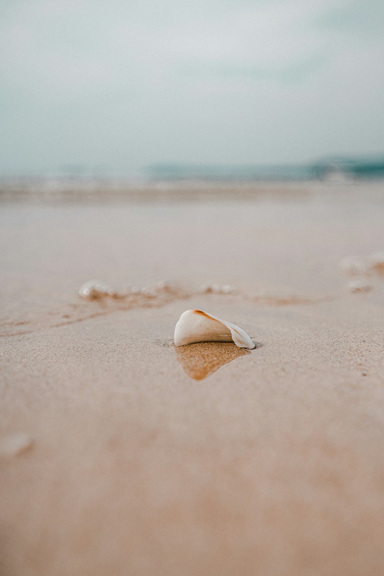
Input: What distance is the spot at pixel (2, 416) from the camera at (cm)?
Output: 18.1 cm
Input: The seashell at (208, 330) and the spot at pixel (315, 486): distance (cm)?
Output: 9.8 cm
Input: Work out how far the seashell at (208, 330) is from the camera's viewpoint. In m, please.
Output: 0.236 m
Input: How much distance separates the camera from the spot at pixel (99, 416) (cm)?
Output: 18.2 cm
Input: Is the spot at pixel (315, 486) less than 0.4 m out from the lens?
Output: Yes
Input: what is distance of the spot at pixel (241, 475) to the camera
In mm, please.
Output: 157 mm
